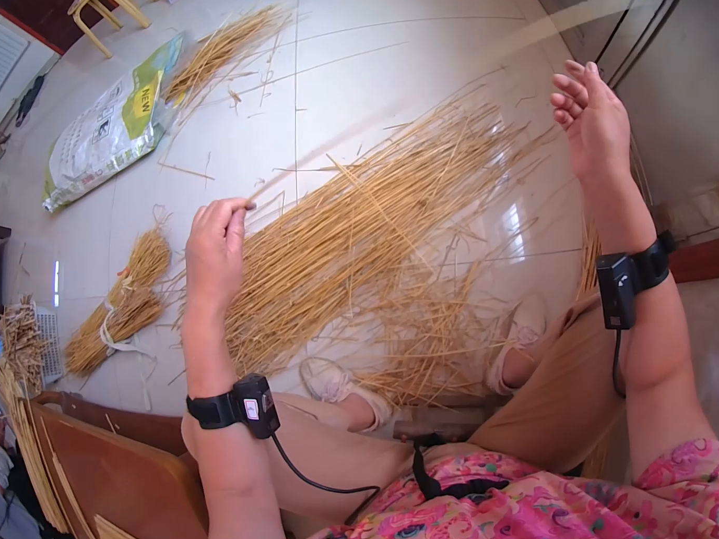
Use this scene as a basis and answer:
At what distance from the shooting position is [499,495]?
23.5 centimetres

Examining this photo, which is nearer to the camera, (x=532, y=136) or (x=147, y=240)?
(x=532, y=136)

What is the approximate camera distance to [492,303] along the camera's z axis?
2.287 ft

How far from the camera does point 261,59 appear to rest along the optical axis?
0.868 meters

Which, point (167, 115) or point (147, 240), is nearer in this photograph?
point (147, 240)

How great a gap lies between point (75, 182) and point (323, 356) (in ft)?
3.964

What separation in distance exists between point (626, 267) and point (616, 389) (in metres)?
0.147

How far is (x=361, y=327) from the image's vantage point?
2.391ft

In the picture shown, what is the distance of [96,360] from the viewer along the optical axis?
807mm

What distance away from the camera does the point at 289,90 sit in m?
0.840

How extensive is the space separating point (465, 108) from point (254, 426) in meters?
0.834

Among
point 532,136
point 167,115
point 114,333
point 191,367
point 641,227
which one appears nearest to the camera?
point 641,227

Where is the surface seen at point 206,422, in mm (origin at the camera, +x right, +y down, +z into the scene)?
(-161, 162, 284)

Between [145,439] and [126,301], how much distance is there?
1.466 ft

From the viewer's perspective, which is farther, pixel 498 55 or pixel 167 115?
pixel 167 115

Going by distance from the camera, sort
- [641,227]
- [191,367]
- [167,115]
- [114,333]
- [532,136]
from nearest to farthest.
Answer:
[641,227] < [191,367] < [532,136] < [114,333] < [167,115]

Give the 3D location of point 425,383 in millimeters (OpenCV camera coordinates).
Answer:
(150, 260, 688)

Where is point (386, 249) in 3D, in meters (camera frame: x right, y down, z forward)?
(0.062, -0.045, 0.726)

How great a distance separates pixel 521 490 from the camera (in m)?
0.226

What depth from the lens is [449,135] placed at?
729 mm

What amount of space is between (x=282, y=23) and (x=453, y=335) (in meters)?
1.123

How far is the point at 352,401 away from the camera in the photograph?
2.070ft

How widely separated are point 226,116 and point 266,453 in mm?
935
